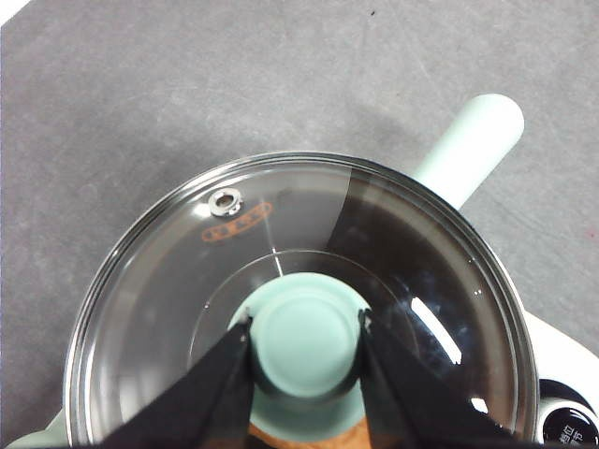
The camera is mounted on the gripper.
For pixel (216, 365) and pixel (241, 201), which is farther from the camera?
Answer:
pixel (241, 201)
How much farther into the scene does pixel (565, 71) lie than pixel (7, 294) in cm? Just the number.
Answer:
5
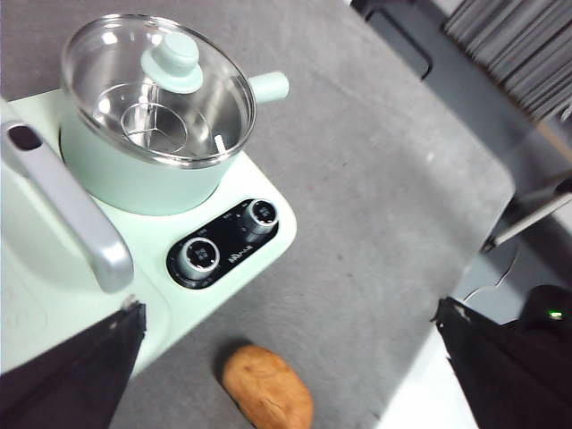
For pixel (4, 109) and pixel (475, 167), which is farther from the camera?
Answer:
pixel (475, 167)
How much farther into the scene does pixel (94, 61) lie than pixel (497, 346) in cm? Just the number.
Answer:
24
